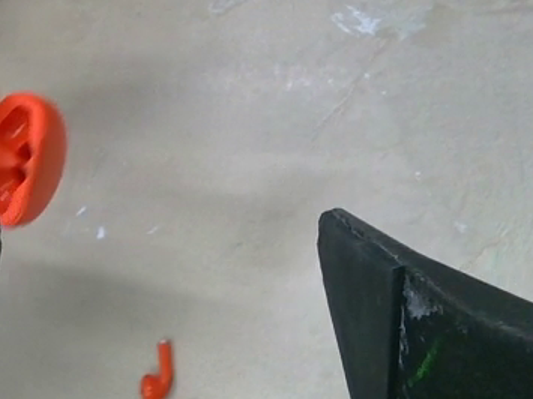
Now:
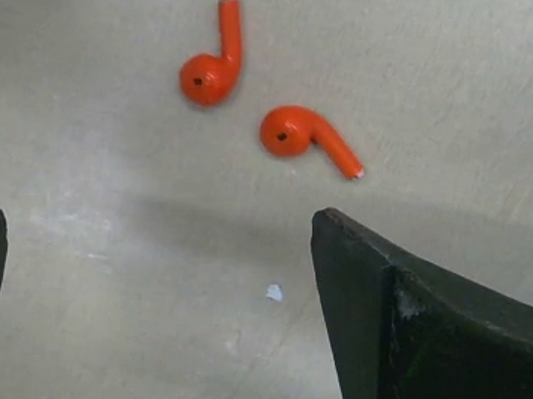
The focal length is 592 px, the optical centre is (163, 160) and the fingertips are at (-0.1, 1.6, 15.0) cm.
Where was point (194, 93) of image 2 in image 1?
[146, 397]
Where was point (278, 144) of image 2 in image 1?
out of view
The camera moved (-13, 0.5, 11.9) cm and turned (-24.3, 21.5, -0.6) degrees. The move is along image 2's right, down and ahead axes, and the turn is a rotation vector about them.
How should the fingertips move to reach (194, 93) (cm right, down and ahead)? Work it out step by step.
In image 1: (146, 397)
Lens distortion: small
With the camera's turn undone = (146, 397) rotated by (24.3, -21.5, 0.6) degrees = (-84, 138)
Parallax in x = -84 - 194 = -278 px
Pixels from centre = -84 - 163 = -247 px
Depth = (focal length × move right - pixels from centre × move ahead) / parallax = (592 × (-13) - (-247) × 11.9) / (-278) = (-7696 - (-2939.3)) / (-278) = -4756.7 / (-278) = 17.1 cm
Right of the camera = (x - centre x) × depth / focal length = (194 - 163) × 17.1 / 592 = 0.9 cm
Down from the camera = (y - centre y) × depth / focal length = (93 - 160) × 17.1 / 592 = -1.9 cm
Offset = (right, down, depth) - fingertips = (0.9, -1.9, 17.1) - (-0.1, 1.6, 15.0) = (1.0, -3.5, 2.1) cm
Between the fingers? no
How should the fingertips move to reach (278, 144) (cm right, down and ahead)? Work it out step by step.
In image 1: out of view, so can't triangulate
Depth ≈ 17.5 cm
Right of the camera = (x - centre x) × depth / focal length = (278 - 163) × 17.5 / 592 = 3.4 cm
Down from the camera = (y - centre y) × depth / focal length = (144 - 160) × 17.5 / 592 = -0.5 cm
Offset = (right, down, depth) - fingertips = (3.4, -0.5, 17.5) - (-0.1, 1.6, 15.0) = (3.5, -2.1, 2.5) cm
Between the fingers? no
